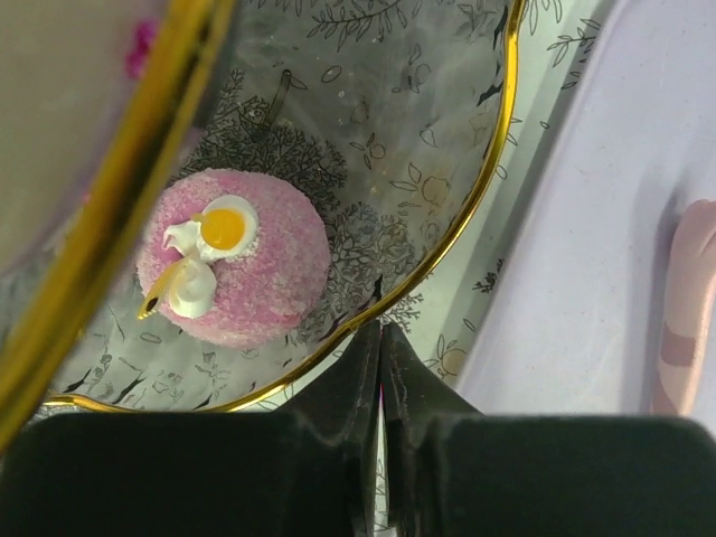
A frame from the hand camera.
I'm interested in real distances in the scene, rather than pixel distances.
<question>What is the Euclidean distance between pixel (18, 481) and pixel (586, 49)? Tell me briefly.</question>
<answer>Straight-line distance, pixel (18, 481) to pixel (586, 49): 17.1 centimetres.</answer>
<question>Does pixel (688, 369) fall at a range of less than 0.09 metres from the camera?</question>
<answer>Nope.</answer>
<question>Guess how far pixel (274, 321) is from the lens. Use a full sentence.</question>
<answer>The distance between the lens and pixel (274, 321) is 14.5 centimetres.</answer>
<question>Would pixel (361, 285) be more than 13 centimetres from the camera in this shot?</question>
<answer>Yep.</answer>
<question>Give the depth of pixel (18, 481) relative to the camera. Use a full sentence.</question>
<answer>The depth of pixel (18, 481) is 3.3 centimetres.</answer>
